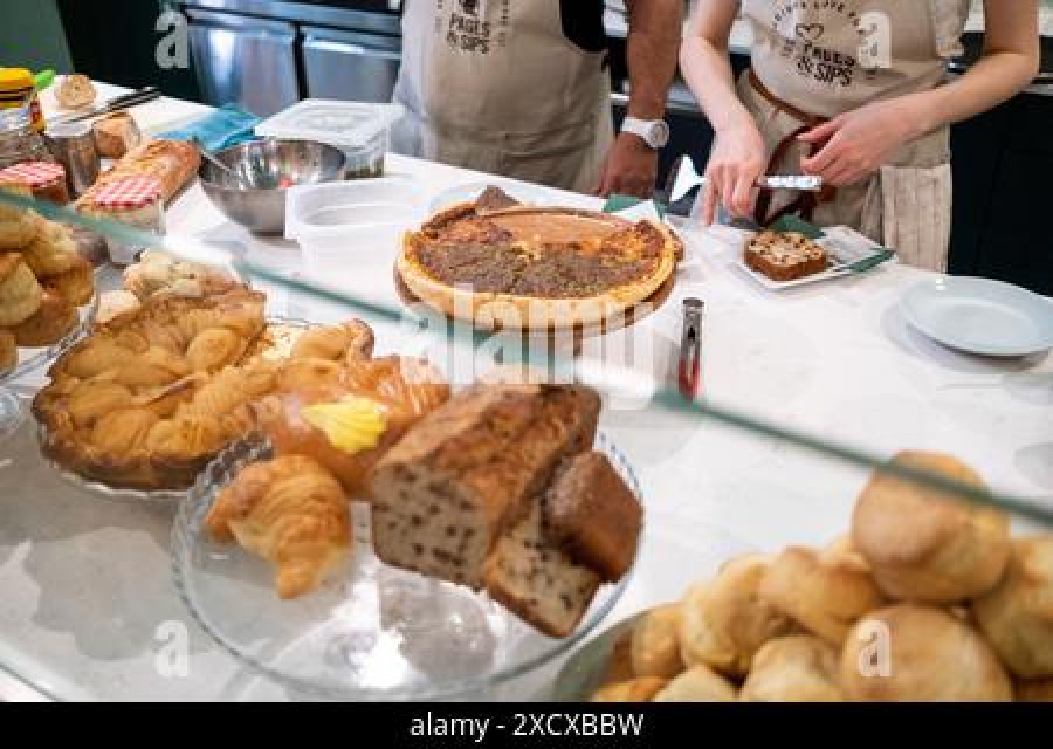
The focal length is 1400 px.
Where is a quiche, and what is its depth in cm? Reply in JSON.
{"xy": [534, 265], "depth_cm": 125.8}
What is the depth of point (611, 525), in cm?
91.1
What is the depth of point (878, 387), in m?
1.273
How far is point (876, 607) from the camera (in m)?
0.815
